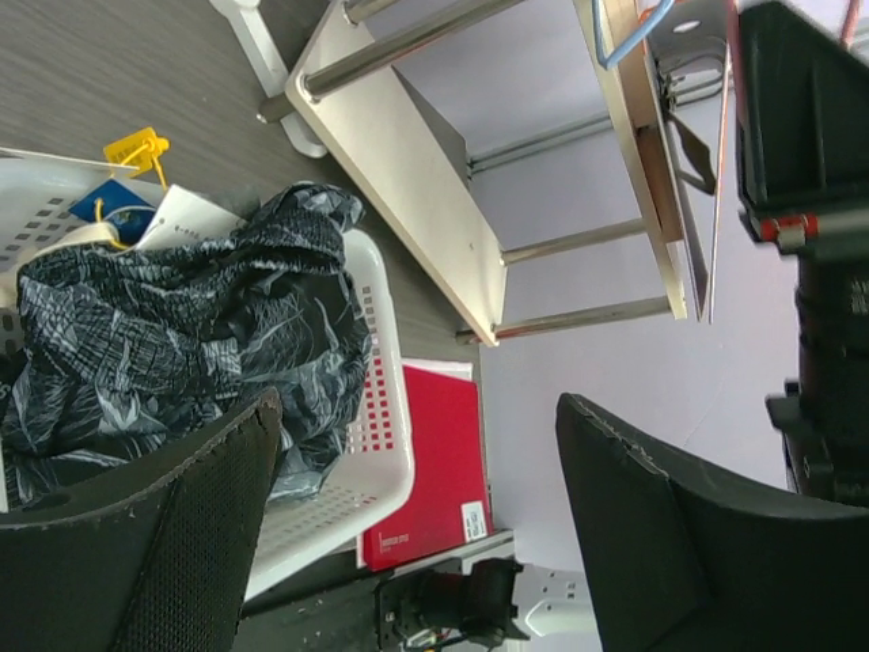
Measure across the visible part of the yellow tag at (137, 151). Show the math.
Real span ~ 2.2 cm
Edges: (130, 134), (146, 170)
Apparent span = sqrt((146 - 130)**2 + (170 - 134)**2) = 39 px
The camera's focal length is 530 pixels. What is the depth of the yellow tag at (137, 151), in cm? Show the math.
Depth = focal length * real span / apparent span = 530 * 2.2 / 39 = 29.9 cm
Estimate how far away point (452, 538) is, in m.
0.749
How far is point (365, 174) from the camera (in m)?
0.610
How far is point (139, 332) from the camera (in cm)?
29.0
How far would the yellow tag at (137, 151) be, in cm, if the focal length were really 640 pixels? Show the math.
Depth = focal length * real span / apparent span = 640 * 2.2 / 39 = 36.1 cm
